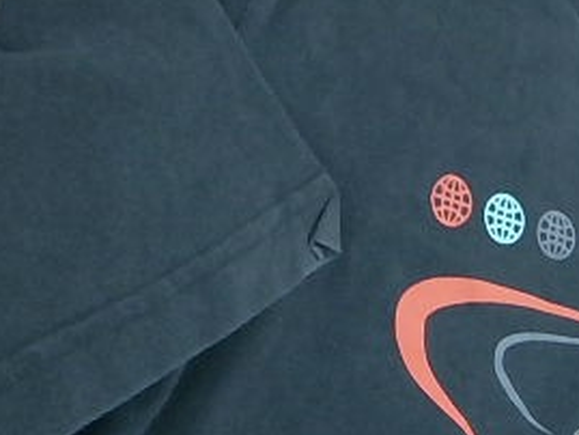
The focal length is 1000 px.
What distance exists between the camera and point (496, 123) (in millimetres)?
350

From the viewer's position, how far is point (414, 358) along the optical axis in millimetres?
322

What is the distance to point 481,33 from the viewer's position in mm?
355

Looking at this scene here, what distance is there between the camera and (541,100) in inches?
14.18

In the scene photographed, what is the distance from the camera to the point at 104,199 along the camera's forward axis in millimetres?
277

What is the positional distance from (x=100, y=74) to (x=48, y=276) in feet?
0.201

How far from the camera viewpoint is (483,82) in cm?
35.2

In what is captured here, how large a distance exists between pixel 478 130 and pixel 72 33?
14.2cm

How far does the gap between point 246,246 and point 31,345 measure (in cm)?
6.7

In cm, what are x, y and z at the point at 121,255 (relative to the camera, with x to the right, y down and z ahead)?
(-4.4, 1.0, 27.3)

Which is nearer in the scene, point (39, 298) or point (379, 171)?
point (39, 298)

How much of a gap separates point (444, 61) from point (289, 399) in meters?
0.129

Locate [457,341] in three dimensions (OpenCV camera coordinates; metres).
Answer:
(0.055, 0.041, 0.330)

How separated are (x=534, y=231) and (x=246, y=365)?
11.9 centimetres

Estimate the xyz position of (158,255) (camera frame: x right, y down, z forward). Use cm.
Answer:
(-3.5, 1.0, 27.8)

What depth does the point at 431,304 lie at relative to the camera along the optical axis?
32.8 centimetres

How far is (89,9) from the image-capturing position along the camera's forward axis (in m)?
0.292

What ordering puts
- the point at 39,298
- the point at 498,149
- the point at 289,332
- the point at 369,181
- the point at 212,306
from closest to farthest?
the point at 39,298, the point at 212,306, the point at 289,332, the point at 369,181, the point at 498,149

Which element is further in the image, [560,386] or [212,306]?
[560,386]

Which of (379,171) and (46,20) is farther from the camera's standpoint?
(379,171)

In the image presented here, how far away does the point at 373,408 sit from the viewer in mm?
313

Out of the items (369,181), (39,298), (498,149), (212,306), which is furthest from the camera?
(498,149)

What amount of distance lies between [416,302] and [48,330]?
0.122m
